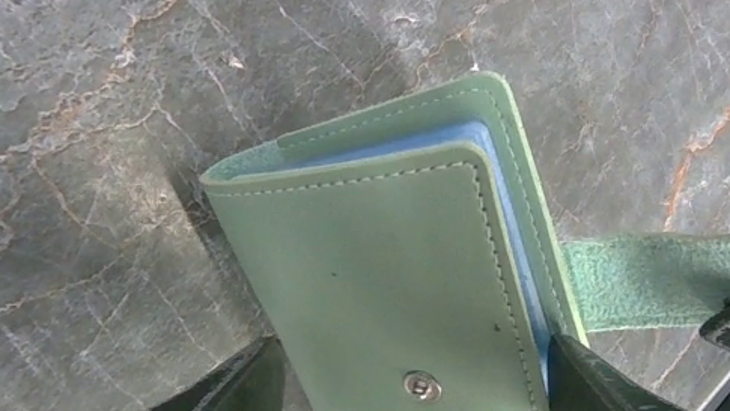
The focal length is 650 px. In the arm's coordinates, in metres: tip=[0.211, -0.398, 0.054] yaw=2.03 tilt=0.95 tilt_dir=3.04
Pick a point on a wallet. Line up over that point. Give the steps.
Wallet: pixel (417, 277)
Spot straight below the gripper: (412, 352)
Error right in the image ≈ -0.007 m
Error up in the image ≈ 0.019 m
Image right, in the arm's axes = (cos(yaw), sin(yaw)) = (cos(2.03), sin(2.03)) = (-0.443, 0.896)
Image up, in the arm's axes = (-sin(yaw), cos(yaw)) = (-0.896, -0.443)
Move = error right × image right + error up × image up = -0.007 × (-0.443, 0.896) + 0.019 × (-0.896, -0.443) = (-0.014, -0.015) m
Target = tip + move = (0.211, -0.398) + (-0.014, -0.015) = (0.197, -0.413) m
Length of the move = √((-0.014)² + (-0.015)²) = 0.021 m
Lined up before moving (within 0.02 m)? 0.021 ≥ 0.02, so no
